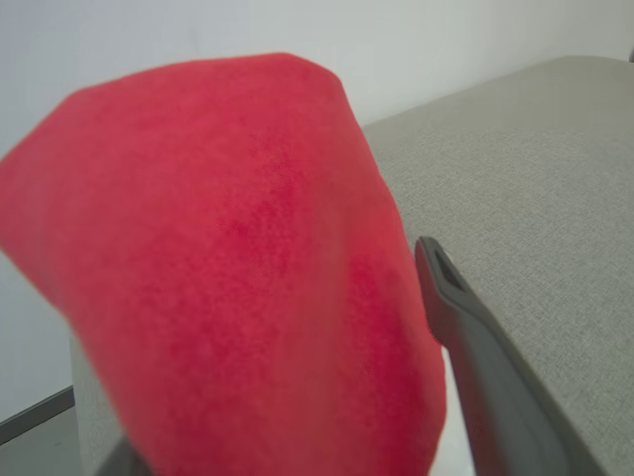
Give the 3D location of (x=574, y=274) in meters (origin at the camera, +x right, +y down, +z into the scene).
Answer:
(0.184, 0.026, 0.222)

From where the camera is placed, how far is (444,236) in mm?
252

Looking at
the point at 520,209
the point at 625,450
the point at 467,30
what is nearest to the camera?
the point at 625,450

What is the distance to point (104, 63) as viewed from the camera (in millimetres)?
303

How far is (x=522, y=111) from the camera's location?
386 millimetres

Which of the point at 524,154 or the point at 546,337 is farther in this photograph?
the point at 524,154

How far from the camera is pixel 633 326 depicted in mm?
194

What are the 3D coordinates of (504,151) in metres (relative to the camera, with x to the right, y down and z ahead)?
(0.196, -0.091, 0.330)

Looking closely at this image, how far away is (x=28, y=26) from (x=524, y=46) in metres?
0.661

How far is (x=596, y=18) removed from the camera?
566 millimetres

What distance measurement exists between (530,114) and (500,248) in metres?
0.245

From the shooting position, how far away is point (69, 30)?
27.4 centimetres

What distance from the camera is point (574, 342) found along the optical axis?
0.190m

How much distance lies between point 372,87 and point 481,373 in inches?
17.85

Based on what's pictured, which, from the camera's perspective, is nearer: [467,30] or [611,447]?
[611,447]

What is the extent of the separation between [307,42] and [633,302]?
0.390 m

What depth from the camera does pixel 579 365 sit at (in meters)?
0.180

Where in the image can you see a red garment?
(207, 265)
